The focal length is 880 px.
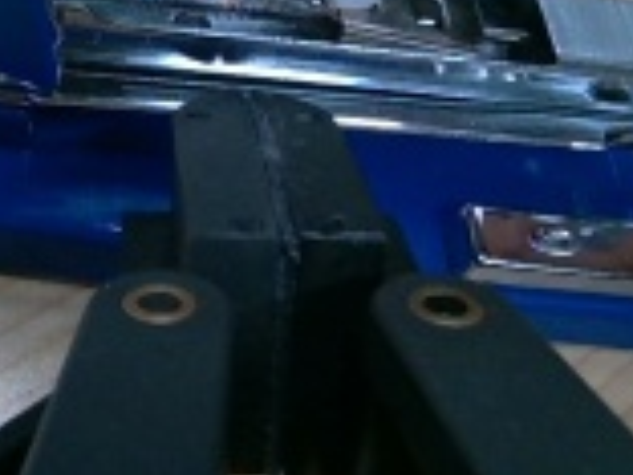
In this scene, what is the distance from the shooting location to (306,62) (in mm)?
108

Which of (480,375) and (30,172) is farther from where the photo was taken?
(30,172)

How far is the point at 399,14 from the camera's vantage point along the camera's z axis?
0.374 ft

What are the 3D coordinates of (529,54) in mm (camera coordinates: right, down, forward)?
(27, -24, 120)

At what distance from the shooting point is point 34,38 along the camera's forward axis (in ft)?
0.302

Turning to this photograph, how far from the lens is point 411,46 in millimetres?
114

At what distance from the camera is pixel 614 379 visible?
0.138m

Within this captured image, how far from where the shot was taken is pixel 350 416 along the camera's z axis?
6.5cm

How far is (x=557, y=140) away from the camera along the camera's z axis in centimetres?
12.5

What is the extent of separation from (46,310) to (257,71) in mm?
41

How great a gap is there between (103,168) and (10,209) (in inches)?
0.51

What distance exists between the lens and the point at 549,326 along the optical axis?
0.433 feet

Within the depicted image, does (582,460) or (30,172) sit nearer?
(582,460)

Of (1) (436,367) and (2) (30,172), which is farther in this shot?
(2) (30,172)

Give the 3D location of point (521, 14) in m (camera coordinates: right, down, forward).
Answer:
(0.026, -0.030, 0.120)

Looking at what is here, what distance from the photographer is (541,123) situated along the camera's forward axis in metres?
0.122

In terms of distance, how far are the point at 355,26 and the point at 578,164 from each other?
4.4cm

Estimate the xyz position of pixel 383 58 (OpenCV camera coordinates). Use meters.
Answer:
(0.008, -0.023, 0.113)

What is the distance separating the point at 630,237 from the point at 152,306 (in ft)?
0.300

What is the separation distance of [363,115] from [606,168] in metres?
0.045
